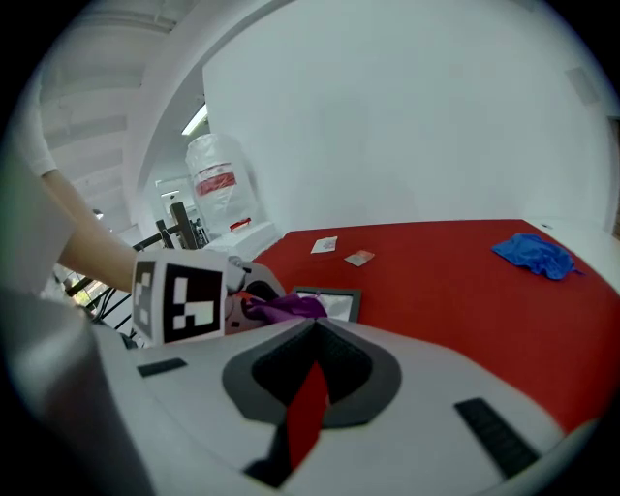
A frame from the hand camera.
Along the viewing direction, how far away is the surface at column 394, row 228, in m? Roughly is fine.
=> 0.54 meters.
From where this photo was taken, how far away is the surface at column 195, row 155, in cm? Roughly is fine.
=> 47 centimeters.
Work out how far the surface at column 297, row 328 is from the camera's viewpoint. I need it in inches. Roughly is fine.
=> 3 inches.
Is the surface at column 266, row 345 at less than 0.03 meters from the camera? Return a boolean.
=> False
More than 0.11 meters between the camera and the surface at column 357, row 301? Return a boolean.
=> True
